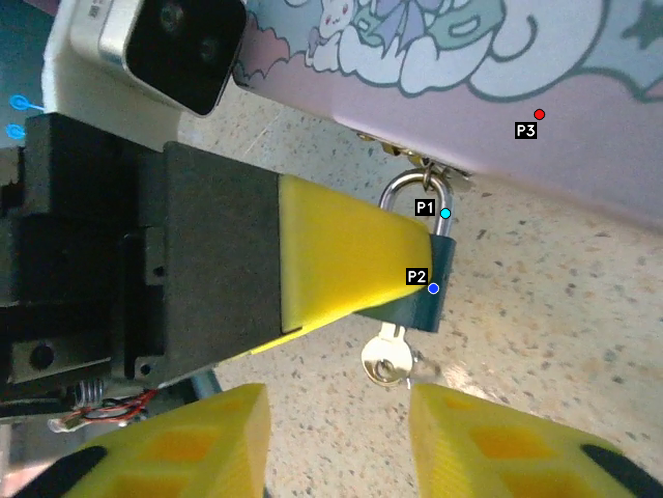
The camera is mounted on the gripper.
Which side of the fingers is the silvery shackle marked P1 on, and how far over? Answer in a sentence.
For the fingers to line up with the silvery shackle marked P1, the hand should shift 2.7 centimeters to the right.

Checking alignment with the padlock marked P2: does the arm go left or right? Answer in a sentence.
To grasp the padlock marked P2, the jaws have to slide right.

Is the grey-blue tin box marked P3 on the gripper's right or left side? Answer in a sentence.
The grey-blue tin box marked P3 is positioned to the gripper's right.

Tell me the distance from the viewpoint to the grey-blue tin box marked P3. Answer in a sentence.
The z-distance from the camera to the grey-blue tin box marked P3 is 6.0 centimeters.

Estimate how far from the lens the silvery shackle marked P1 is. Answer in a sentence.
The z-distance from the camera to the silvery shackle marked P1 is 10.1 centimeters.

